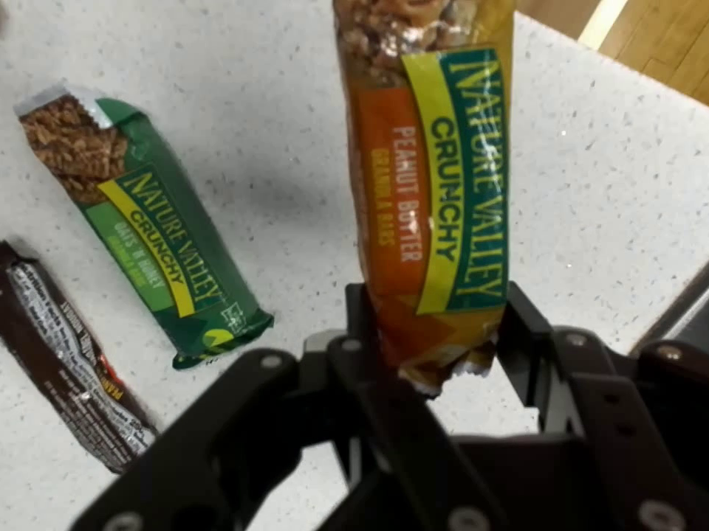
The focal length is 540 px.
camera to pixel (327,453) distance pls
Report lengths in centimeters.
30.8
camera to the speckled counter near (255,82) distance pls
Report lengths in centimeters.
21.6
camera to the peanut butter granola bar near (429,192) distance pls
Report lengths in centimeters.
13.0
